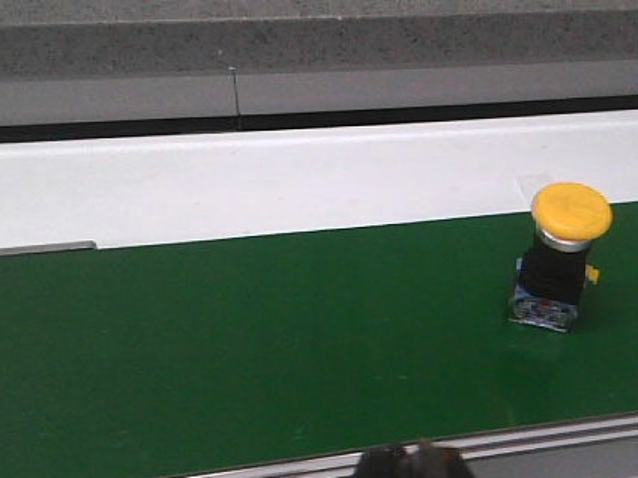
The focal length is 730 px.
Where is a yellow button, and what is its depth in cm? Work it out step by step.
Position in the image: (572, 211)
Opposite edges: (532, 211), (611, 211)
Size in pixels = 611 − 532 = 79 px
Actual size ≈ 3.6 cm
Distance = focal length × actual size ÷ size in pixels = 730 × 3.6 ÷ 79 = 33.3 cm
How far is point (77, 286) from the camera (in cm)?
38.8
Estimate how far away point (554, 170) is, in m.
0.585
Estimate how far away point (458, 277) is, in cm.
41.1
